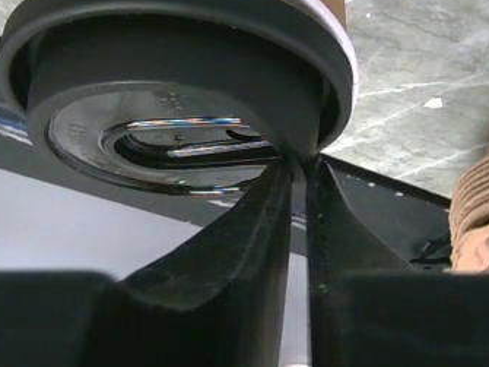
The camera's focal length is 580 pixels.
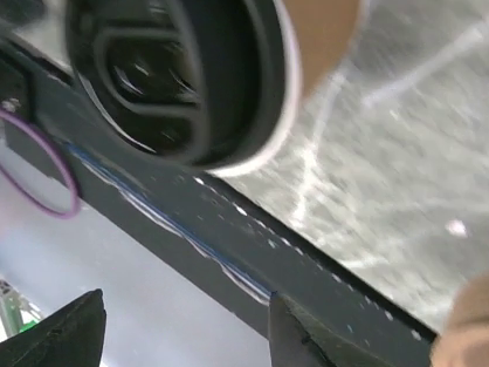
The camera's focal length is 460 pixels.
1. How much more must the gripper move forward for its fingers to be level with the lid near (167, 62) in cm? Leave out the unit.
5.6
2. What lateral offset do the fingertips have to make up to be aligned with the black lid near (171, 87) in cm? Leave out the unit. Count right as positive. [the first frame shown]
-2.6
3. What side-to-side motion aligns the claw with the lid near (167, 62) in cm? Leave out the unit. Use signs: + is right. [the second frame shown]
-0.6
